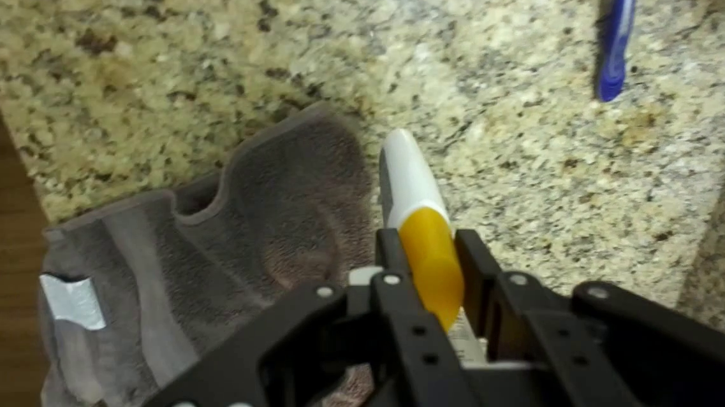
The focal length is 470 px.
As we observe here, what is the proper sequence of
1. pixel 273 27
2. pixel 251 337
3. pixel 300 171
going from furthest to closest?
pixel 300 171 > pixel 273 27 > pixel 251 337

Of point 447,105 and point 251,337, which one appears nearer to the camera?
point 251,337

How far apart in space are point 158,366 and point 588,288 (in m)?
0.390

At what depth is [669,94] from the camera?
34.1cm

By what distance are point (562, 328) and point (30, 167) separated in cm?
39.0

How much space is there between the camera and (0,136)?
4.241 ft

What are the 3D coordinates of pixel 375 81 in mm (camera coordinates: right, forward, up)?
(9, 327, 85)

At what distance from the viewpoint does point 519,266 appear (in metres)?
0.415

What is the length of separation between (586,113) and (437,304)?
255 millimetres

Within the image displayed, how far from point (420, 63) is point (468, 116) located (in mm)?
53

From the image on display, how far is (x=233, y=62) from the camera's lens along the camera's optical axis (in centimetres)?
31.7

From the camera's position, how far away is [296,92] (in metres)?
0.328

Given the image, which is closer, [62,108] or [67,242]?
[62,108]

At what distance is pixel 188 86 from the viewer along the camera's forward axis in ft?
1.060

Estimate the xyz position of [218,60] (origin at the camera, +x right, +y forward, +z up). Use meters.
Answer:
(-0.098, 0.316, 0.097)

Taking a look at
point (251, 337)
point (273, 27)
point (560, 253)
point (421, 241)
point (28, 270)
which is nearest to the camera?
point (251, 337)

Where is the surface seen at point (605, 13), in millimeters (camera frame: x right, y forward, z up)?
(157, 309, 123)

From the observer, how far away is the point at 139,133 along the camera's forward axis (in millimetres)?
338

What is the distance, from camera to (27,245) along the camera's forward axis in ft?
4.862

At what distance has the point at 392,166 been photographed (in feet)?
0.688

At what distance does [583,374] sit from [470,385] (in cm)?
2.2

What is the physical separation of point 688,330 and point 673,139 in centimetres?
30.9

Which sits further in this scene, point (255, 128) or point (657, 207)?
point (657, 207)
